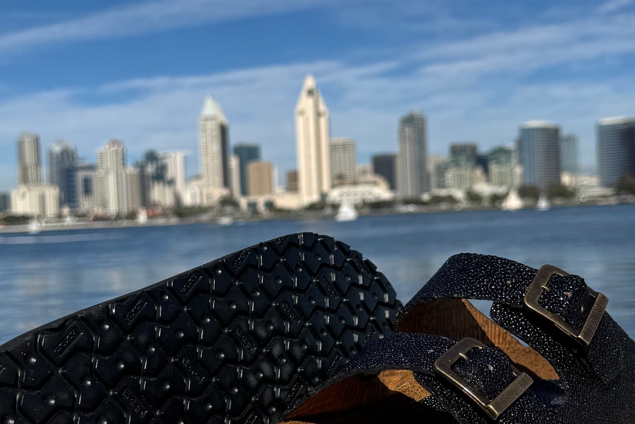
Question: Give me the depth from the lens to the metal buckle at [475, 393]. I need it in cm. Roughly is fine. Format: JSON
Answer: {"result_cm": 57}

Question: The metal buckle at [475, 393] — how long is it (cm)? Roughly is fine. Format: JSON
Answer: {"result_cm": 4}

